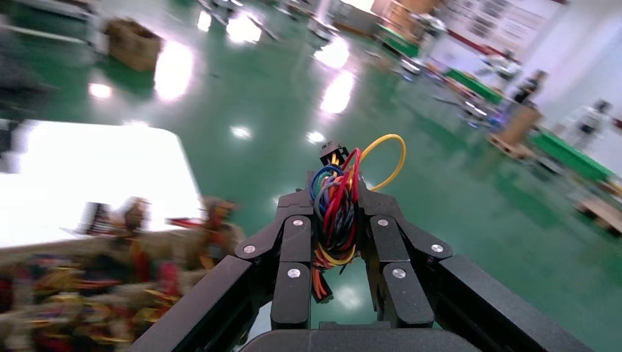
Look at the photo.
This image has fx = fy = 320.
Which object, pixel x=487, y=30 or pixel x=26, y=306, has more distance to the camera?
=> Pixel x=487, y=30
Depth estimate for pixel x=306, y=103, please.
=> 339 cm
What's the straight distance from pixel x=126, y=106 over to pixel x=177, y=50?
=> 119 cm
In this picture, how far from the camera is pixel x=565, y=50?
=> 466 cm
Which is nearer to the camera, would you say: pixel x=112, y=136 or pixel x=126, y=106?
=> Pixel x=112, y=136
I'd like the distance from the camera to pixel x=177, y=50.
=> 313 cm
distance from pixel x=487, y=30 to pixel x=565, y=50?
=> 119 cm
